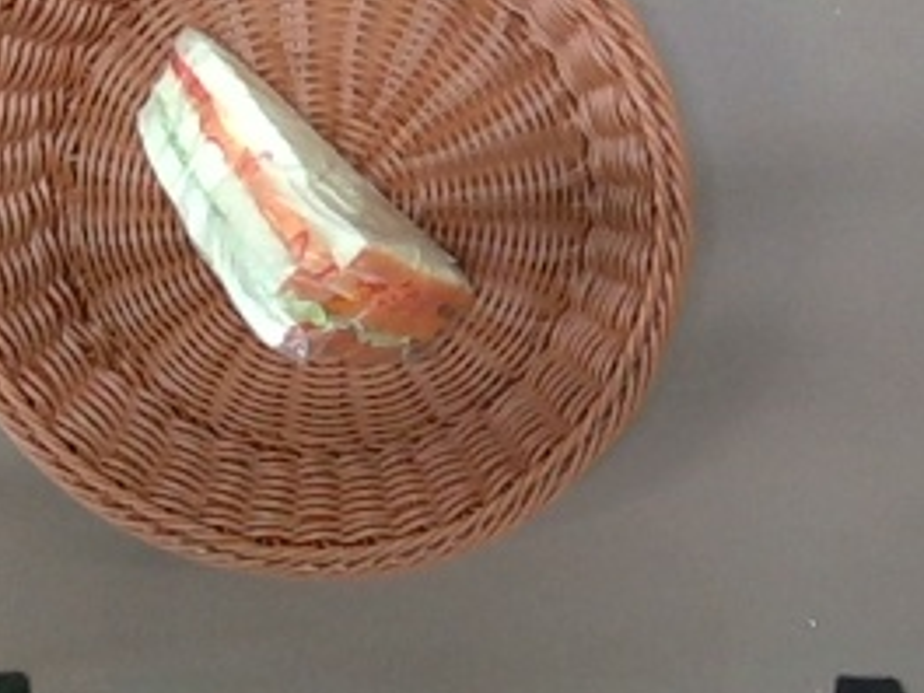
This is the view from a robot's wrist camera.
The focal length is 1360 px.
[request] In a largest-first ranking, would it be wrong to place the basket near (47, 316) ahead of the sandwich?
[reply] no
[request] If you wanted to hide one of these under the other, which would go on top, the basket near (47, 316) or the sandwich?
[reply] the basket
